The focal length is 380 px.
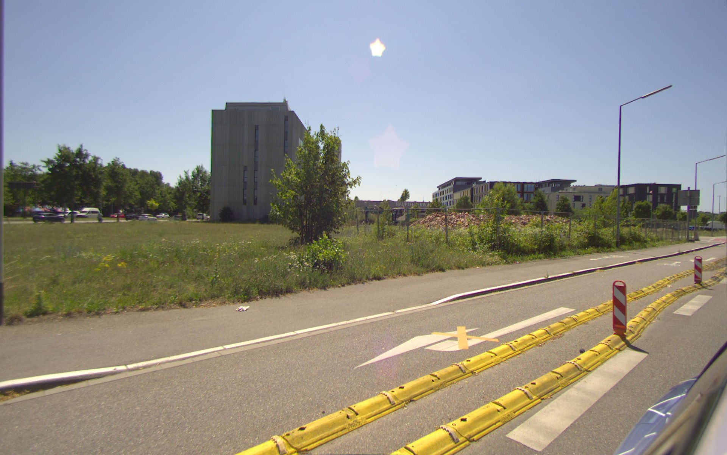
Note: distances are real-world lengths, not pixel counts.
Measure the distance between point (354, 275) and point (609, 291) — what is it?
19.2 ft

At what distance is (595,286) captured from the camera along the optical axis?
373 inches

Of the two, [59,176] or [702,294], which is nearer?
[702,294]

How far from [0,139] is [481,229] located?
46.2 feet

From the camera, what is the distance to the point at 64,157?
1975 inches

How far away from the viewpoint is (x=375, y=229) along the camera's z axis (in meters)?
24.7

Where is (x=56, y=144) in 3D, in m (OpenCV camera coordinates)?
(-40.89, -10.21, 50.88)

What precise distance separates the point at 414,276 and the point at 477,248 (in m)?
5.31

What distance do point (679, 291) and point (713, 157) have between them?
45.2m

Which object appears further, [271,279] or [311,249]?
[311,249]

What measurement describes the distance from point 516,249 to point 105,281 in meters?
13.8

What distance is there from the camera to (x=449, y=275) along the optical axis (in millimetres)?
10076

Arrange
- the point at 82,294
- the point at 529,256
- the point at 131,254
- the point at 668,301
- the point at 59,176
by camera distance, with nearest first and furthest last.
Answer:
the point at 82,294, the point at 668,301, the point at 131,254, the point at 529,256, the point at 59,176

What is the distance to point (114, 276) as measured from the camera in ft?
25.3

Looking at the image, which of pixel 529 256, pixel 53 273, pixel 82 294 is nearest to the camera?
pixel 82 294

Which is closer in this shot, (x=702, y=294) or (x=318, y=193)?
(x=702, y=294)

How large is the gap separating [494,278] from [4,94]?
999cm

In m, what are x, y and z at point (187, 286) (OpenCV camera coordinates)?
(-2.95, 1.05, 6.50)

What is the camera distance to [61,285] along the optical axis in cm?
661

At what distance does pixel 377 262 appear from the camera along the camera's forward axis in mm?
10408

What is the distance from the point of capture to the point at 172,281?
7.37 meters

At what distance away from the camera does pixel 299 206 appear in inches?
632

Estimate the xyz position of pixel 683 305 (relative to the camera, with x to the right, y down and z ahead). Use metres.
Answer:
(6.09, 1.49, 7.05)
